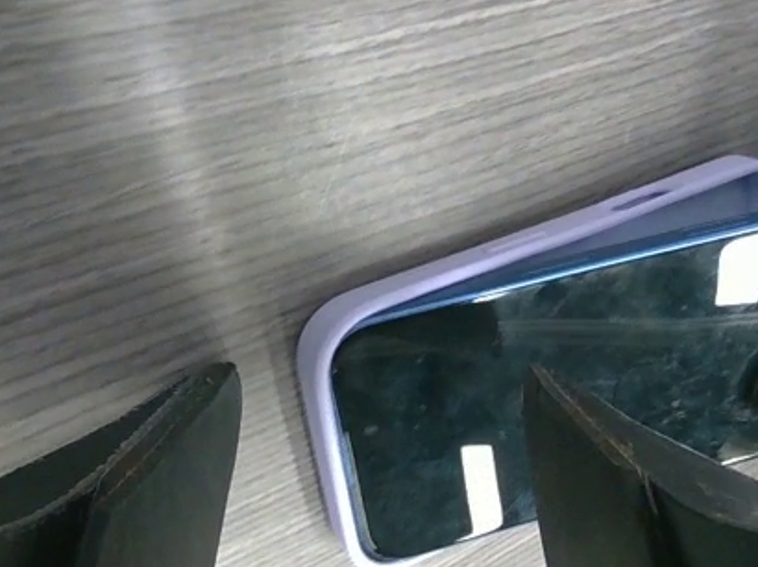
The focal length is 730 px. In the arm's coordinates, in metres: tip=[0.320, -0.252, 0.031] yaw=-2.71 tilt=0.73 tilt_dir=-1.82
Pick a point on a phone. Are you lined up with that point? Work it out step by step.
Phone: pixel (653, 324)
Spot straight below the gripper: (362, 369)
Error right in the image ≈ 0.068 m
Error up in the image ≈ 0.003 m
Image right, in the arm's axes = (cos(yaw), sin(yaw)) = (cos(-2.71), sin(-2.71)) = (-0.908, -0.418)
Image up, in the arm's axes = (-sin(yaw), cos(yaw)) = (0.418, -0.908)
Move = error right × image right + error up × image up = 0.068 × (-0.908, -0.418) + 0.003 × (0.418, -0.908) = (-0.060, -0.031) m
Goal = tip + move = (0.320, -0.252) + (-0.060, -0.031) = (0.260, -0.283) m
Length of the move = √((-0.060)² + (-0.031)²) = 0.068 m
Lined up (within 0.02 m)? 0.068 ≥ 0.02, so no
